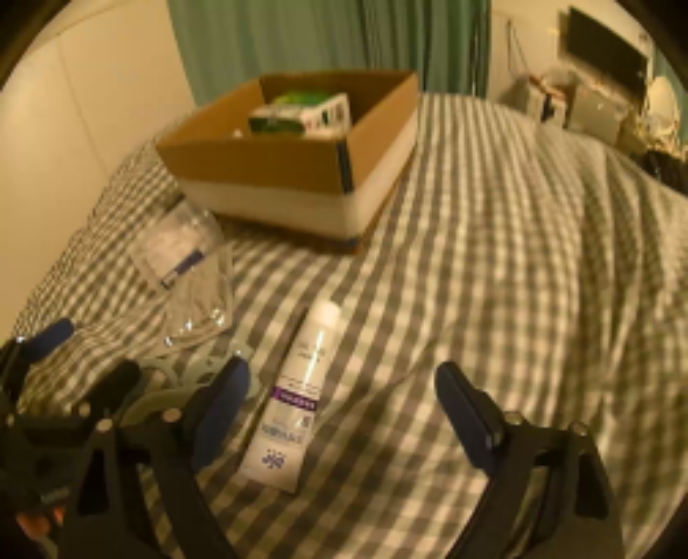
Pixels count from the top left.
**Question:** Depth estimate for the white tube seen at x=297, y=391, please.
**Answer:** The depth is 13.5 centimeters.

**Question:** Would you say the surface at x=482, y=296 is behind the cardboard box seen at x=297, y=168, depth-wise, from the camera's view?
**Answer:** yes

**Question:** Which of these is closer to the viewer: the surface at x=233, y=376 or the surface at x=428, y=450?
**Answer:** It looks like the surface at x=233, y=376 is nearer.

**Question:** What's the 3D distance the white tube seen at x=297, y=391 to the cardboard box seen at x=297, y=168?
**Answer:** It comes to 13.4 centimeters.

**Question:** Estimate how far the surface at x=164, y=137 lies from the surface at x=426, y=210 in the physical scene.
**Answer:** Just about 28.5 centimeters.

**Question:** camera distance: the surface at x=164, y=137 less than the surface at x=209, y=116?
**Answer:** yes

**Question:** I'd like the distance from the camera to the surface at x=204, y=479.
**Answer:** 11.2 centimeters or so.

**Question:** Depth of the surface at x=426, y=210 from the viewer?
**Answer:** Looks like 23.6 centimeters.

